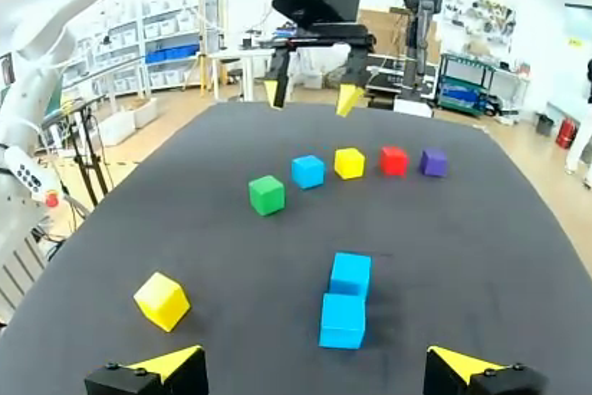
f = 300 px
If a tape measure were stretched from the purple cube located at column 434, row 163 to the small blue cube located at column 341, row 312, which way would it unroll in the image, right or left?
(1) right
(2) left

2

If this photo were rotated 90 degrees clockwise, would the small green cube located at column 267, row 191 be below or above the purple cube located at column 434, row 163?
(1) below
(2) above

2

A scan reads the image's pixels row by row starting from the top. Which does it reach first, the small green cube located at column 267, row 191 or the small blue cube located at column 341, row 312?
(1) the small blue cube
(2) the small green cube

2

